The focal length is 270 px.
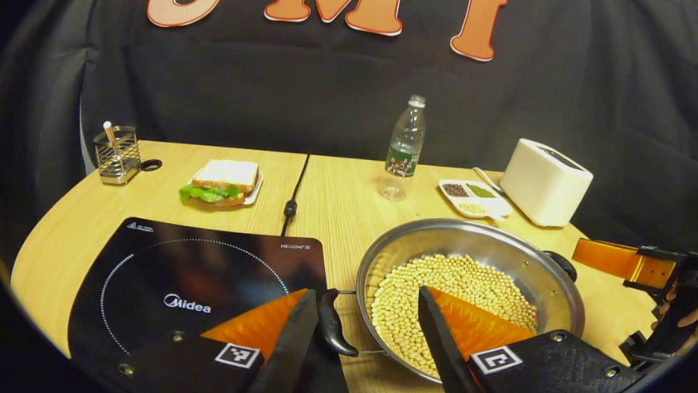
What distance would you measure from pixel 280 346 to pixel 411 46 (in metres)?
0.767

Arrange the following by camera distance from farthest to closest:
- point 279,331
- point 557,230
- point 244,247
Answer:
1. point 557,230
2. point 244,247
3. point 279,331

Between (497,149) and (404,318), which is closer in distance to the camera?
(404,318)

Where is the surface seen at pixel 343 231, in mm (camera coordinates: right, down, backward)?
(-9, 66, -435)

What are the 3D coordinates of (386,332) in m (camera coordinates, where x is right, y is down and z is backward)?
(0.035, 0.161, -0.240)

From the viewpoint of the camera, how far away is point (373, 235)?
438 millimetres

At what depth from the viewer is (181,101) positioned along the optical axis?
2.072 ft

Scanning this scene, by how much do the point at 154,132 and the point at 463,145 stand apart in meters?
1.038

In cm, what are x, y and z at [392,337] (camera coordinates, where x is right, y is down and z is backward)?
(4.0, 16.5, -23.5)

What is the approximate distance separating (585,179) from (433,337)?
0.555 m

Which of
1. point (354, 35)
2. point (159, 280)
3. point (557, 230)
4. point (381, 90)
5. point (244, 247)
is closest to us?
point (159, 280)

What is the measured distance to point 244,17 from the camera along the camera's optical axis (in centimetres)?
50.7

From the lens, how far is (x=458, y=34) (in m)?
0.573

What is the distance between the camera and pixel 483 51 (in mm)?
606

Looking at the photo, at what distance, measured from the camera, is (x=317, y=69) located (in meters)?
0.633

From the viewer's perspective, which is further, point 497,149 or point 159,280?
point 497,149

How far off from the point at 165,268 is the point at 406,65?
745mm

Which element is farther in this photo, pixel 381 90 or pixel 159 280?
pixel 381 90

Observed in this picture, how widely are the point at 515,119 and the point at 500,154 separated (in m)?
0.161

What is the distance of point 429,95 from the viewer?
2.289 ft

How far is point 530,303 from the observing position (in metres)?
0.276

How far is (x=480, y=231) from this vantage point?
0.359 meters

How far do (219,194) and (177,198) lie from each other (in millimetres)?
100
